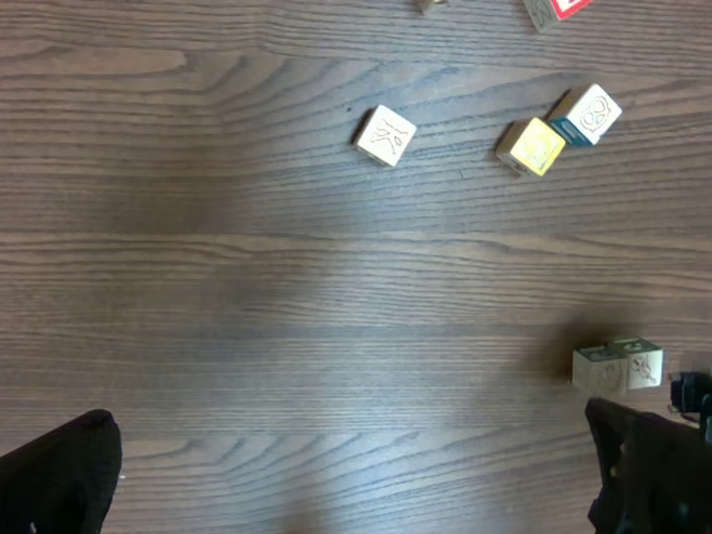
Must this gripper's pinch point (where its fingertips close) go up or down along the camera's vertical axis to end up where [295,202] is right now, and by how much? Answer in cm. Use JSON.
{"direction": "up", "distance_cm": 8.0}

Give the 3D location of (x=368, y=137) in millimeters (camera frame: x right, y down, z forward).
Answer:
(8, -84, 313)

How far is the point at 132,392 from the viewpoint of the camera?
1.190 ft

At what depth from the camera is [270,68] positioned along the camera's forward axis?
327 millimetres

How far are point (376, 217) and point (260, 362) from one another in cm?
14.1

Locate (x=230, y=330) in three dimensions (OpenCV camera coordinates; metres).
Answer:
(-0.093, 0.047, 0.361)

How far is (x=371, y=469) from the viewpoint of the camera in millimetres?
398

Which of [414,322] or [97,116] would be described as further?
[414,322]

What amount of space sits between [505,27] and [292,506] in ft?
1.326

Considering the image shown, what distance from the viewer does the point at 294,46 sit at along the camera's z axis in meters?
0.325

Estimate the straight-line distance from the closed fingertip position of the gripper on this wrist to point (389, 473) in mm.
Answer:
337

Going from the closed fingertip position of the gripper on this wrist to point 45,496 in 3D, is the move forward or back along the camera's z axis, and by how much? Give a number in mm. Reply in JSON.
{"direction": "back", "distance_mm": 24}

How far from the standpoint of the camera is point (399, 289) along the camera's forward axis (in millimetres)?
368

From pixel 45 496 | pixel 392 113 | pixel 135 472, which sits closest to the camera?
pixel 45 496

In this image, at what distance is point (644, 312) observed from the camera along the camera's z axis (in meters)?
0.394

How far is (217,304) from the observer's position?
356 millimetres

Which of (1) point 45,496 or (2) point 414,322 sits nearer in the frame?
(1) point 45,496

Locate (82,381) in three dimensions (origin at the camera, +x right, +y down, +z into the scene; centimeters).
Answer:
(-20.2, 8.5, 35.7)

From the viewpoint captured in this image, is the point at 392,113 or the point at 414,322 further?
the point at 414,322

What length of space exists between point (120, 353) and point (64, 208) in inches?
4.33

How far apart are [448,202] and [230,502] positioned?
0.295 metres

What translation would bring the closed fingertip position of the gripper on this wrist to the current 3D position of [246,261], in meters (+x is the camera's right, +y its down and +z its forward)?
(-0.080, -0.038, 0.256)

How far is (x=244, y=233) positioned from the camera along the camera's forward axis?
1.138 ft

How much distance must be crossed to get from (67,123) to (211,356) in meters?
0.187

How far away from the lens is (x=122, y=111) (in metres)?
0.323

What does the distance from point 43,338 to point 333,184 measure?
0.774 ft

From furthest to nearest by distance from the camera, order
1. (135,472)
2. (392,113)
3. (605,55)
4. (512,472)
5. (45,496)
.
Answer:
1. (512,472)
2. (135,472)
3. (605,55)
4. (392,113)
5. (45,496)
